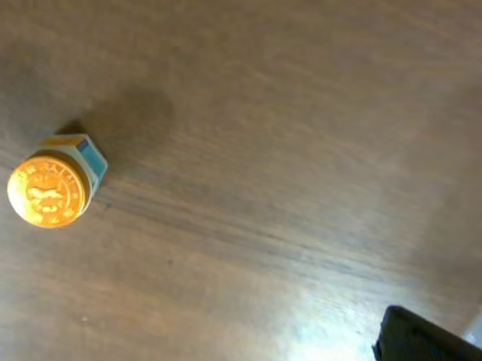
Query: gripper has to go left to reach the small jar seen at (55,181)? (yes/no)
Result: Yes.
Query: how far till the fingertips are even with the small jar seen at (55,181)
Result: About 10.7cm.
